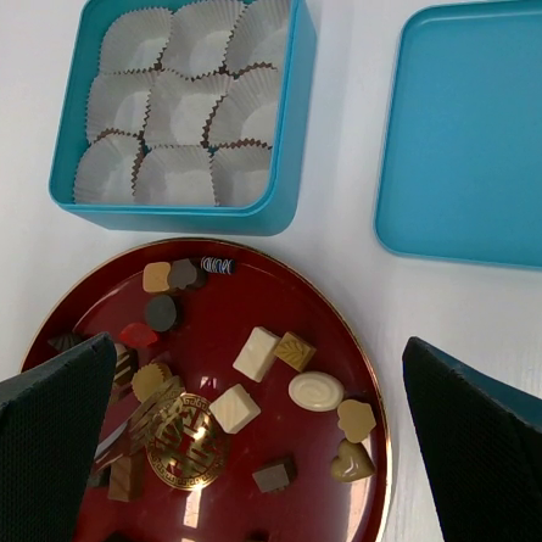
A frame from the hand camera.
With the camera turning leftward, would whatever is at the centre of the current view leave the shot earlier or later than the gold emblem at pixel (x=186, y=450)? earlier
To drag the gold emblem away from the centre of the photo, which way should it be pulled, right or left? left
